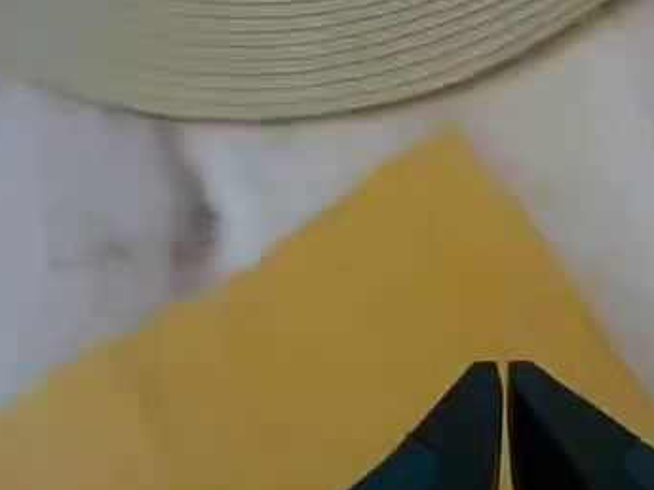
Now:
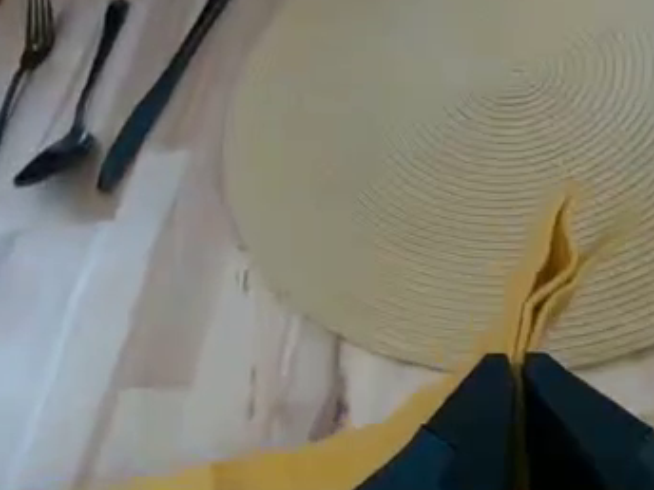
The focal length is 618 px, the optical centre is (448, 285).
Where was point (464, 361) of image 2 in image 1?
[361, 88]
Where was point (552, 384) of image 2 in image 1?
on the gripper
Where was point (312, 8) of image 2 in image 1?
out of view
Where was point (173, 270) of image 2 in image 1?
out of view
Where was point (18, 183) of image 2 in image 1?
out of view
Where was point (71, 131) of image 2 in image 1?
out of view
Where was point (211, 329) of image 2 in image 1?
out of view
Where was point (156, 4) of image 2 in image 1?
out of view
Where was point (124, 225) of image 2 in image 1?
out of view
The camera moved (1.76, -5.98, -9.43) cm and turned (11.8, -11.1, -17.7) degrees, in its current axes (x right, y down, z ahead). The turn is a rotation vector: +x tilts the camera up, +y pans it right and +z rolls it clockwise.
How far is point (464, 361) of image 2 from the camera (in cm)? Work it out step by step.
In image 1: (361, 88)
Lens distortion: small
Corrected for the turn = (361, 88) rotated by (-11.8, 11.1, 17.7) degrees = (523, 222)
Disparity in y = 222 - 361 = -139 px
Pixels from centre = 222 - 285 = -63 px
Depth = (focal length * move down - pixels from centre * move ahead) / disparity = (618 * (-5.98) - (-63) * (-9.43)) / (-139) = (-3695.64 - 594.09) / (-139) = -4289.73 / (-139) = 30.9 cm
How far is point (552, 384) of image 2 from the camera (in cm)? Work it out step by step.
In image 1: it moves with the camera, so can't triangulate
Depth by eye ≈ 9.2 cm
